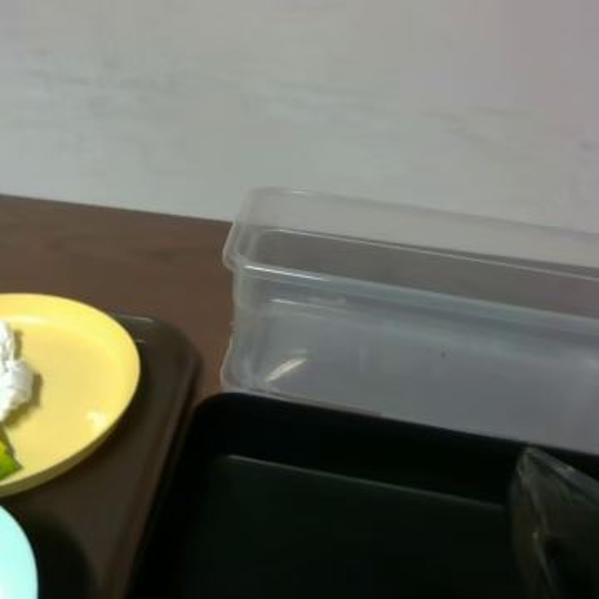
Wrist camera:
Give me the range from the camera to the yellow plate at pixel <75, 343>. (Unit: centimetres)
38.5
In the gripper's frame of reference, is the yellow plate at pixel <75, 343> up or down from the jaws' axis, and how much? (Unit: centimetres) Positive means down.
11.9
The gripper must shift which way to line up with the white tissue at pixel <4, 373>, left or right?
left
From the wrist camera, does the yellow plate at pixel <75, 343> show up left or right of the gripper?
left
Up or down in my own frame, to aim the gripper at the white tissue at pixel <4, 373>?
down
